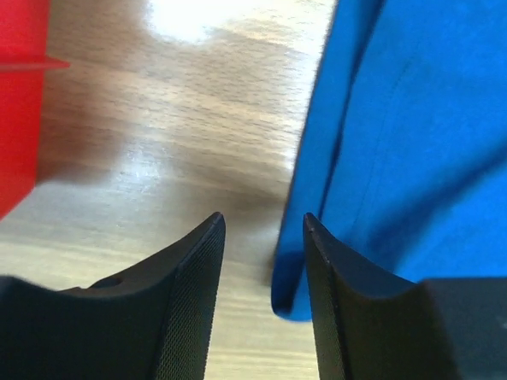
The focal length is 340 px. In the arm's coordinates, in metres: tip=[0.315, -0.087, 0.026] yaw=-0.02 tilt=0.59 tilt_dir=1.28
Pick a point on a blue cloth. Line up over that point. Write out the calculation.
Blue cloth: pixel (422, 160)
Spot straight below the gripper: (257, 210)
Gap right in the picture ≈ 0.081 m
Gap up in the picture ≈ 0.022 m
Picture right, in the arm's axes = (cos(yaw), sin(yaw)) = (cos(-0.02), sin(-0.02)) = (1.000, -0.020)
Picture up, in the arm's axes = (-sin(yaw), cos(yaw)) = (0.020, 1.000)
Move = gap right × picture right + gap up × picture up = 0.081 × (1.000, -0.020) + 0.022 × (0.020, 1.000) = (0.081, 0.020) m
Goal = tip + move = (0.315, -0.087) + (0.081, 0.020) = (0.396, -0.067) m
Length of the move = √(0.081² + 0.020²) = 0.083 m
Lined up already (within 0.02 m)? 0.083 ≥ 0.02, so no
